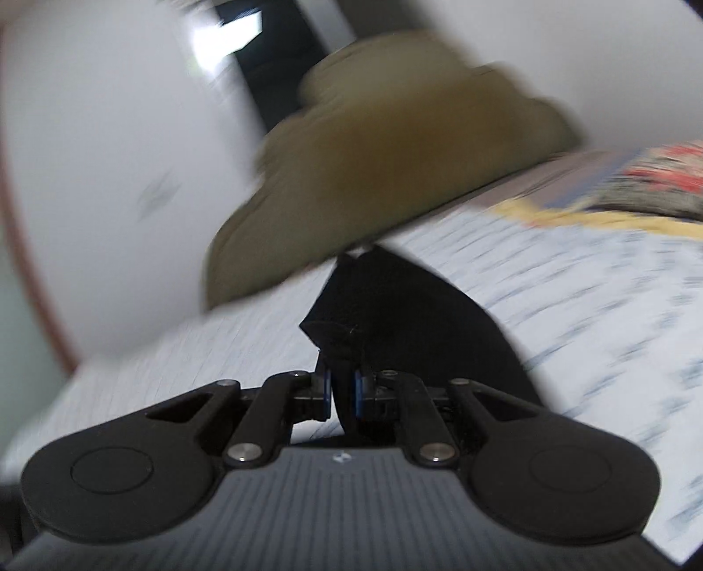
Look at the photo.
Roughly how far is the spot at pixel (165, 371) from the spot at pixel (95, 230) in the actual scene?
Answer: about 90.4 centimeters
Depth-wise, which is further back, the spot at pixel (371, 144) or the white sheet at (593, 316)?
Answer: the spot at pixel (371, 144)
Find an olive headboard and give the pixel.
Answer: (387, 167)
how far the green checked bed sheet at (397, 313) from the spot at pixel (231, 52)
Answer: green checked bed sheet not visible
